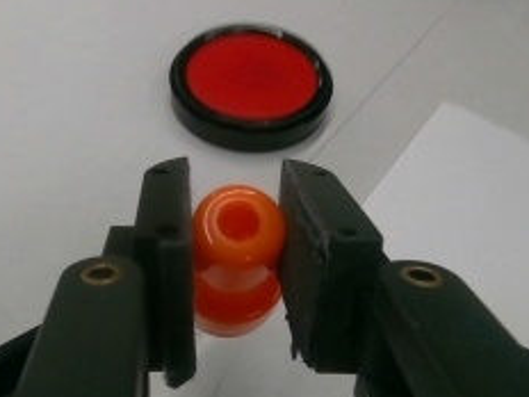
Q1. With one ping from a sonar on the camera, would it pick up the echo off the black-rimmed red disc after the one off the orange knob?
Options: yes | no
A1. yes

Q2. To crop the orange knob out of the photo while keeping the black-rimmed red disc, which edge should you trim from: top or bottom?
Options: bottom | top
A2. bottom

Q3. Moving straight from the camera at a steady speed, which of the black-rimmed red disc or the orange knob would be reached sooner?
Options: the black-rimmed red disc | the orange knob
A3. the orange knob

